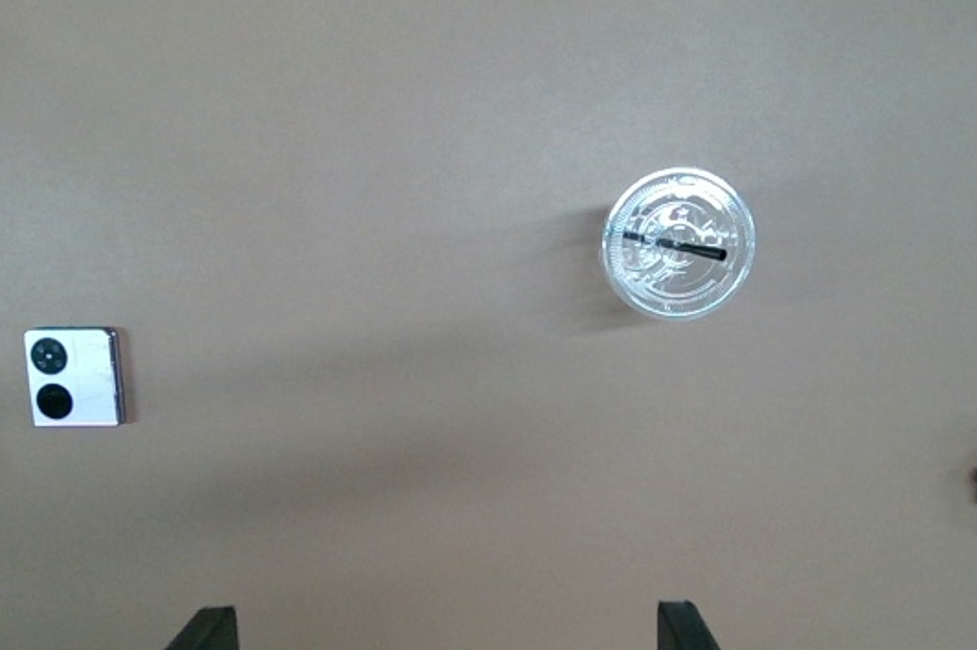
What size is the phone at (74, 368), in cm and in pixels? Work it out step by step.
Physical size: about 8.7 cm
Endpoints: (72, 327), (77, 426)
Apparent size = sqrt((77 - 72)^2 + (426 - 327)^2) = 99 px
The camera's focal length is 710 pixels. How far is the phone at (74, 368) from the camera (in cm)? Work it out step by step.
Distance from the camera = focal length * physical size / apparent size = 710 * 8.7 / 99 = 62.4 cm
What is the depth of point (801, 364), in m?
0.610
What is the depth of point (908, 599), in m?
0.645
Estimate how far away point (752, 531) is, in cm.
63.8
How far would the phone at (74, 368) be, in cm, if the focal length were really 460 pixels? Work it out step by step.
Distance from the camera = focal length * physical size / apparent size = 460 * 8.7 / 99 = 40.4 cm
